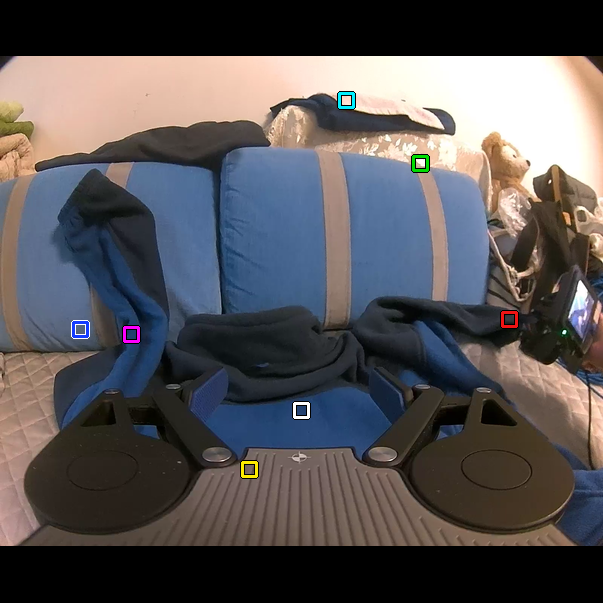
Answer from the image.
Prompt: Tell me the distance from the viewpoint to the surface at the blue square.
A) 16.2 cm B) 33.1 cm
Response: B

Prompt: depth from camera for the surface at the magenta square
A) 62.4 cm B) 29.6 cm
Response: B

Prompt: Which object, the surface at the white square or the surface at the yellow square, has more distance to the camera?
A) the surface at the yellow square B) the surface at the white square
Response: B

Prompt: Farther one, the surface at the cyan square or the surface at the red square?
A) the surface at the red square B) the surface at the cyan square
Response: B

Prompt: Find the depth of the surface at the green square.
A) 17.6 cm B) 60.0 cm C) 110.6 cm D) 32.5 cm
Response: B

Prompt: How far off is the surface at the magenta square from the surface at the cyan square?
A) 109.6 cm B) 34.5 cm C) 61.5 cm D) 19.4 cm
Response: C

